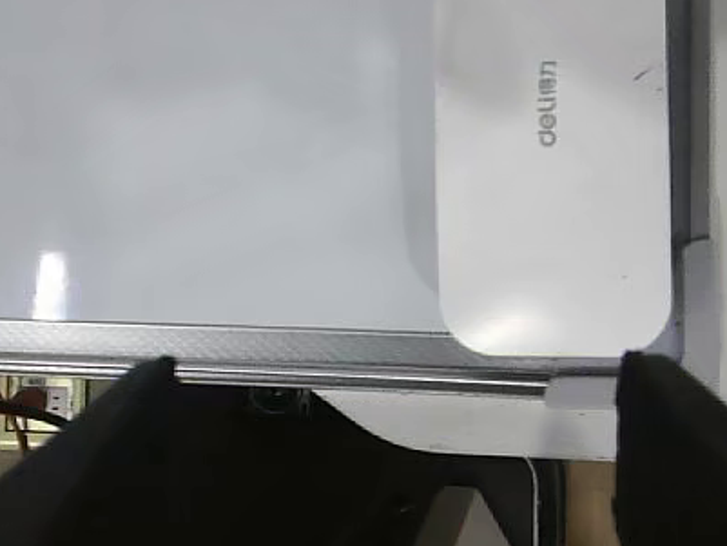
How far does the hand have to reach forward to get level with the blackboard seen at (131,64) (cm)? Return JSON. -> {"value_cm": 19.3}
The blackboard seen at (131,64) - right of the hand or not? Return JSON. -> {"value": false}
